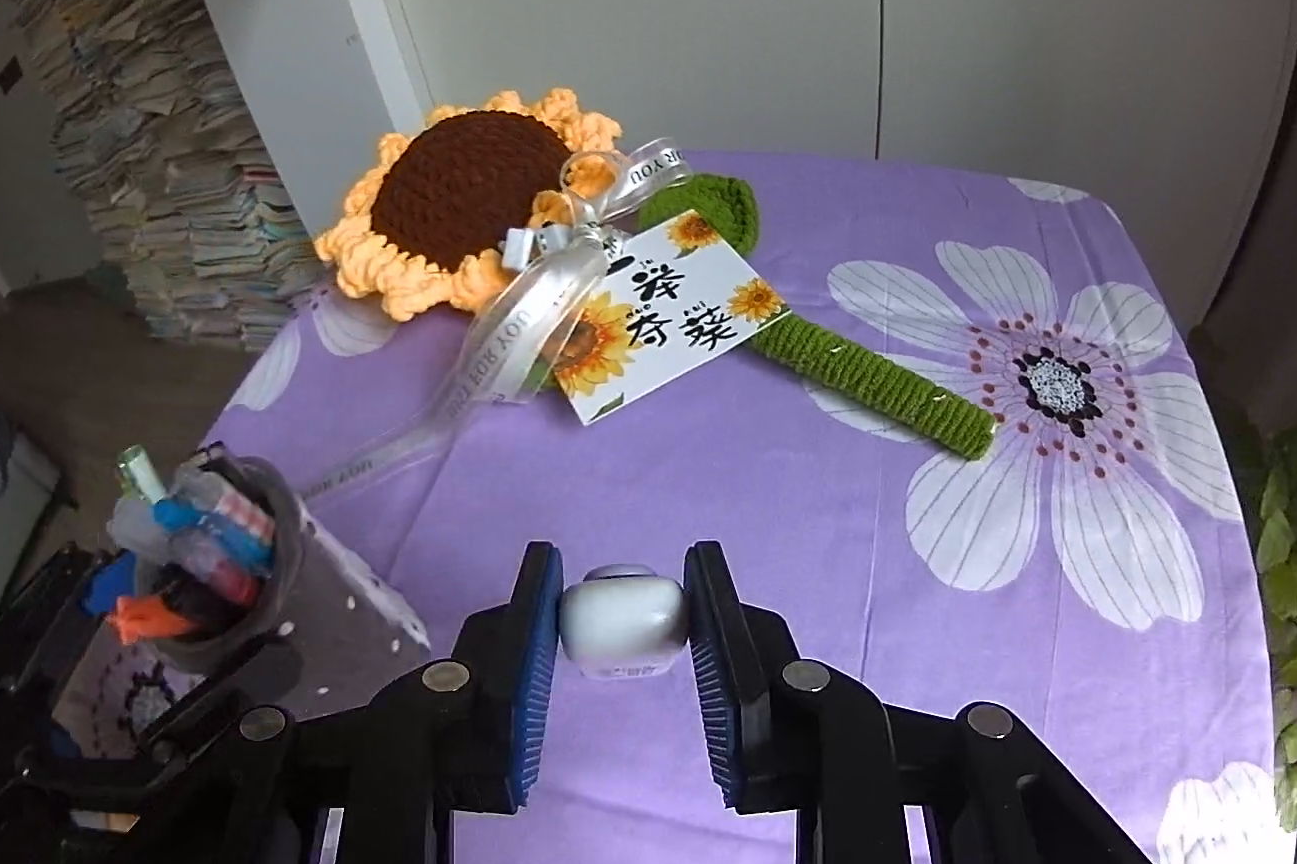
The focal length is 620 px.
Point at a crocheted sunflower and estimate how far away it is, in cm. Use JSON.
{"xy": [424, 223], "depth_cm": 33.5}
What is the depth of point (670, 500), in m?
0.256
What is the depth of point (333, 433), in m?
0.314
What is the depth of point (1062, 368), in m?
0.260
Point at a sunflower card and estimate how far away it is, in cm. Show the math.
Position in the image: (679, 300)
Opposite edges: (554, 367), (742, 258)
Span in the image = √((742 - 554)² + (367 - 258)²) = 217 px
True span ≈ 10.7 cm
Distance from the camera = focal length · true span / span in the image = 620 · 10.7 / 217 = 30.6 cm
